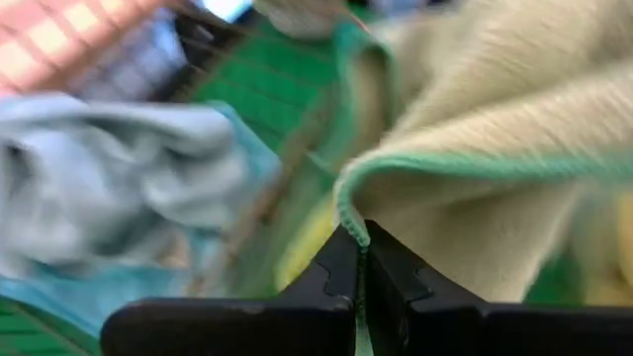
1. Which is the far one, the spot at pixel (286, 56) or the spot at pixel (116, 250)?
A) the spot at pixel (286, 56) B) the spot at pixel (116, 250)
A) the spot at pixel (286, 56)
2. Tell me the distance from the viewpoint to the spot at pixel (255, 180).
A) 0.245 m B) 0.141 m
A) 0.245 m
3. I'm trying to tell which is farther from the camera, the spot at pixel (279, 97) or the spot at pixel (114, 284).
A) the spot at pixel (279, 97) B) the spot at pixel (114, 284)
A) the spot at pixel (279, 97)
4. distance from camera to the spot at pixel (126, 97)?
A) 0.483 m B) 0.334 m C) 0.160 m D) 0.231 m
B) 0.334 m
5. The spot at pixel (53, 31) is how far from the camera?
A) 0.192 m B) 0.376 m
B) 0.376 m
